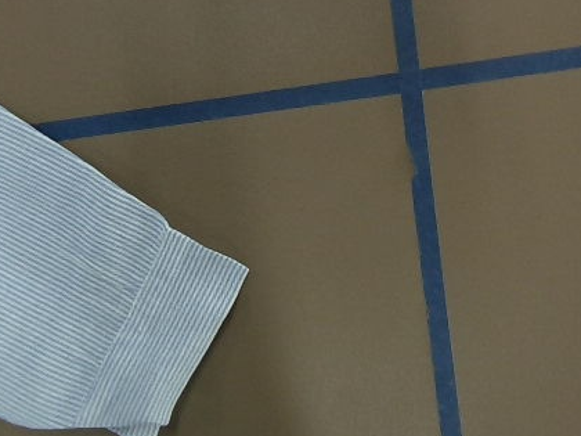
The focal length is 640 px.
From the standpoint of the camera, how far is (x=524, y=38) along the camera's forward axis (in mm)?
300

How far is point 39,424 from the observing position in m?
0.315

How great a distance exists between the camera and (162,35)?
1.013 feet

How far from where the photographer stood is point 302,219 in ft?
1.020

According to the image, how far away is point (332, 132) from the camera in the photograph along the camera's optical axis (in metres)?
0.307

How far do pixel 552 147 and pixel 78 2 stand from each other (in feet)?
0.779

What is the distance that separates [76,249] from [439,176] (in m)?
0.181

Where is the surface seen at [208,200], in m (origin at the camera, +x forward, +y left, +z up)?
(0.313, 0.040, 0.009)

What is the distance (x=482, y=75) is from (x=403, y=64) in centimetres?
3.7

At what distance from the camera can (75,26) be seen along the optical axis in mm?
311

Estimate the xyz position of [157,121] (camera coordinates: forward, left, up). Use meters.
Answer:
(0.312, 0.065, 0.047)

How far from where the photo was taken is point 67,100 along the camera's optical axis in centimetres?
31.4

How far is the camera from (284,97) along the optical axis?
0.307m

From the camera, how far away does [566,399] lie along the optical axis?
0.309 m

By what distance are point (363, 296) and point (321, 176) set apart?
0.203ft

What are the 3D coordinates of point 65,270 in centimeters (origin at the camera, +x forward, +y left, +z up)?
(31.7, 11.1, -2.6)

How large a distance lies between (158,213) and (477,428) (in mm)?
188

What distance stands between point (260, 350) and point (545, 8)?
0.212 m
